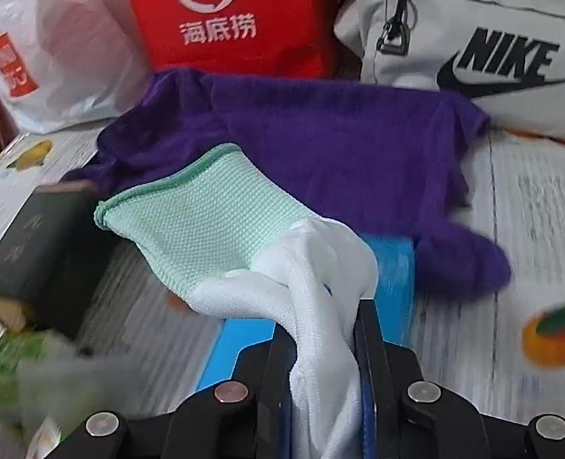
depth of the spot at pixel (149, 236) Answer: Roughly 14.5 centimetres from the viewpoint.
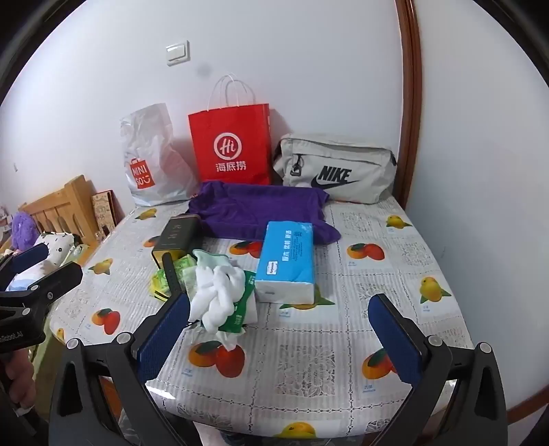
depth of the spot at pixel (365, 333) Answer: Roughly 27.0 centimetres from the viewpoint.
